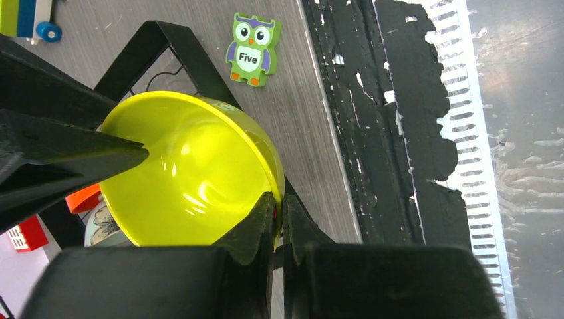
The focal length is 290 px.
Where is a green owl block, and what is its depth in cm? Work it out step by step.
Pixel: (251, 53)
Edges: (247, 83), (259, 17)
Size in pixels = √((259 − 247)² + (83 − 17)²) = 67 px
Physical size ≈ 6.7 cm
Distance = focal length × physical size / size in pixels = 290 × 6.7 / 67 = 29.0 cm
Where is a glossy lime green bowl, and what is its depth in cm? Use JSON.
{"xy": [179, 199], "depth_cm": 19.7}
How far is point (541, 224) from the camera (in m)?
0.257
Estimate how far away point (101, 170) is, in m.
0.145
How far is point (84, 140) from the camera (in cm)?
12.5
